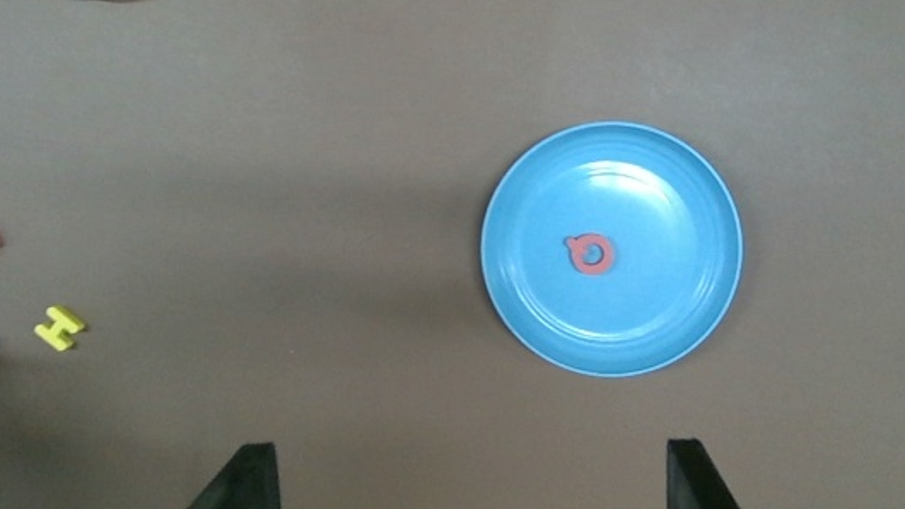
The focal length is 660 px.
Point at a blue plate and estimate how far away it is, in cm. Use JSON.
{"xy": [610, 248], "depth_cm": 52.0}
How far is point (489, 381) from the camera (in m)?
0.55
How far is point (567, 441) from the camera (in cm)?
54.8
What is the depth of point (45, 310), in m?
0.58
